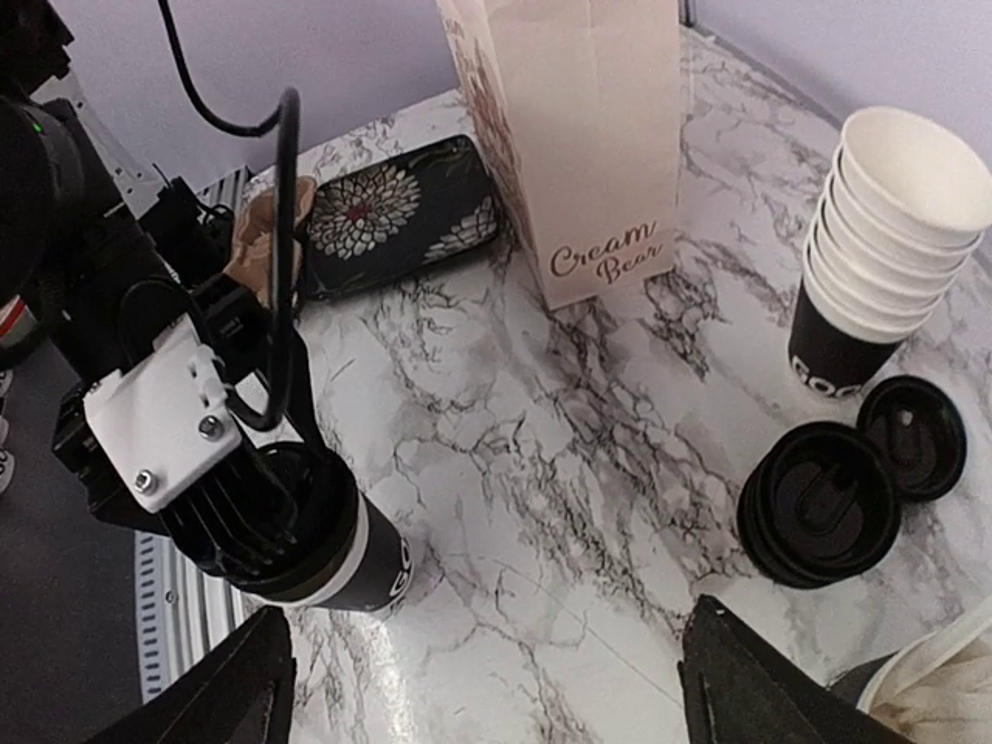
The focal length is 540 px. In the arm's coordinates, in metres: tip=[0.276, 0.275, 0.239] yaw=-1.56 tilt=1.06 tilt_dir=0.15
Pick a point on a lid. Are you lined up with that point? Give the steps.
Lid: pixel (907, 417)
Where the gripper would land, going straight down: (581, 664)
Gap right in the image ~ 0.254 m
Gap up in the image ~ 0.123 m
Image right, in the arm's axes = (cos(yaw), sin(yaw)) = (cos(-1.56), sin(-1.56)) = (0.011, -1.000)
Image up, in the arm's axes = (-sin(yaw), cos(yaw)) = (1.000, 0.011)
Move = gap right * image right + gap up * image up = 0.254 * (0.011, -1.000) + 0.123 * (1.000, 0.011) = (0.126, -0.253) m
Goal = tip + move = (0.276, 0.275) + (0.126, -0.253) = (0.402, 0.022) m
Distance to move = sqrt(0.126**2 + (-0.253)**2) = 0.283 m
Lined up (within 0.02 m)? 0.283 >= 0.02, so no
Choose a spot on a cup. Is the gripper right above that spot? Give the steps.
Cup: pixel (915, 174)
Where the gripper would land, going straight down: (581, 664)
Gap right in the image ~ 0.219 m
Gap up in the image ~ 0.186 m
Image right, in the arm's axes = (cos(yaw), sin(yaw)) = (cos(-1.56), sin(-1.56)) = (0.011, -1.000)
Image up, in the arm's axes = (-sin(yaw), cos(yaw)) = (1.000, 0.011)
Move = gap right * image right + gap up * image up = 0.219 * (0.011, -1.000) + 0.186 * (1.000, 0.011) = (0.188, -0.217) m
Goal = tip + move = (0.276, 0.275) + (0.188, -0.217) = (0.464, 0.058) m
Distance to move = sqrt(0.188**2 + (-0.217)**2) = 0.287 m
Lined up (within 0.02 m)? 0.287 >= 0.02, so no
